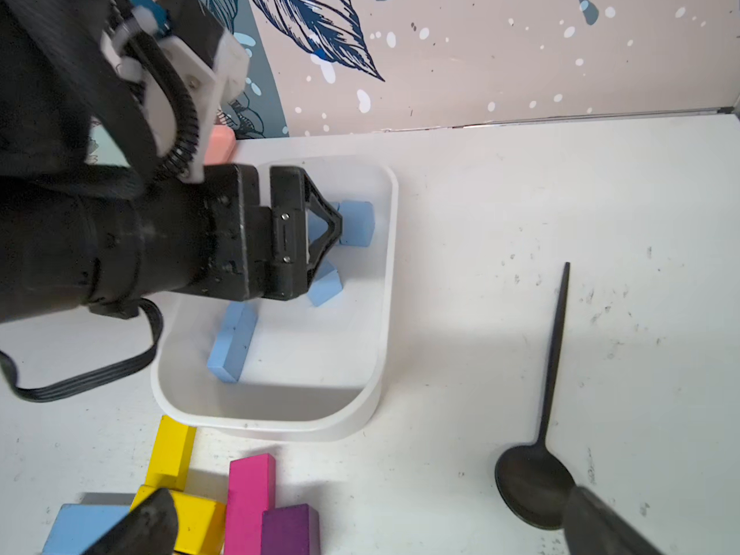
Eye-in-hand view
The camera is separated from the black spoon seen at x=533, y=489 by 235 mm.
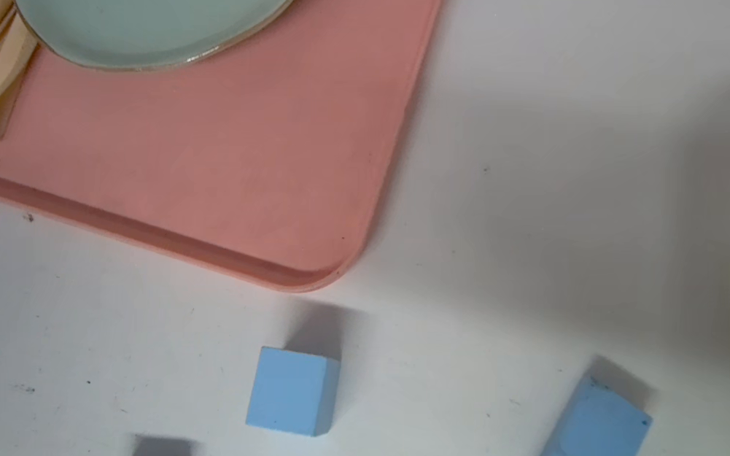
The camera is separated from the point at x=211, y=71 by 292 mm.
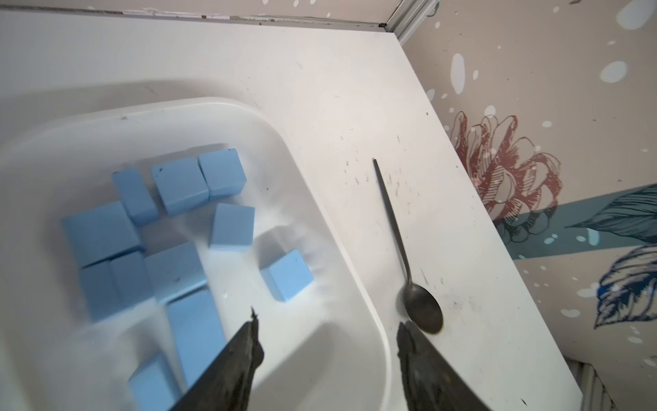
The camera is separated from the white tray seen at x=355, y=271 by 180 mm.
